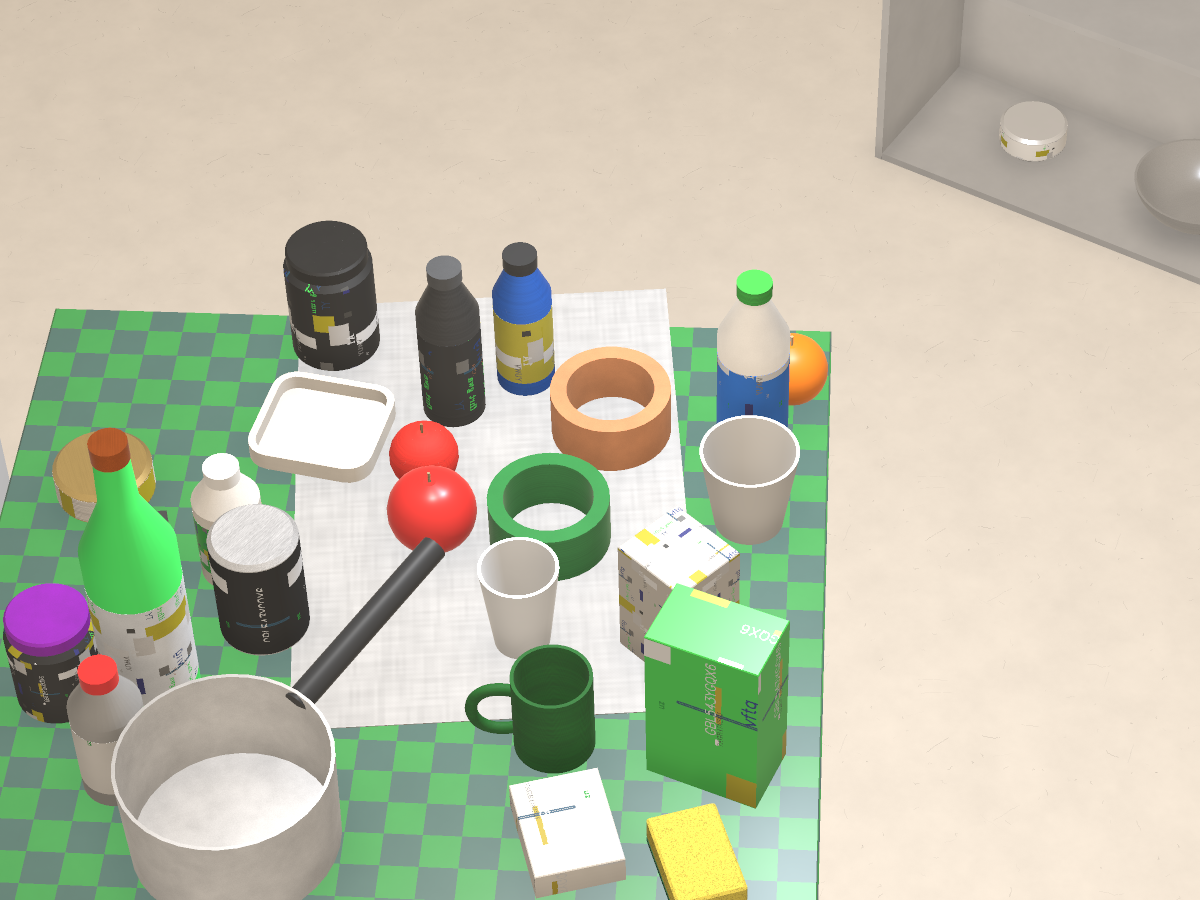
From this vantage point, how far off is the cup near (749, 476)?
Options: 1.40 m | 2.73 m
2.73 m

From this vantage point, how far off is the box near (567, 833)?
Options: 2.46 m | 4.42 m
2.46 m

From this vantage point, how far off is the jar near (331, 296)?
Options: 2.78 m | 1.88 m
2.78 m

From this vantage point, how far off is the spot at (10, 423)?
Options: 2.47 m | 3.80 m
3.80 m

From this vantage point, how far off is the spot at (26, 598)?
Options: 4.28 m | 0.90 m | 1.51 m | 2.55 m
2.55 m

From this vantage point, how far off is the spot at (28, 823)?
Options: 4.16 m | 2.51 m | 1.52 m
2.51 m

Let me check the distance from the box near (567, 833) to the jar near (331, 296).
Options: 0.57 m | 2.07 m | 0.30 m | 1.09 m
0.57 m

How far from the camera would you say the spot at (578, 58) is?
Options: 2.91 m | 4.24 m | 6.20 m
4.24 m

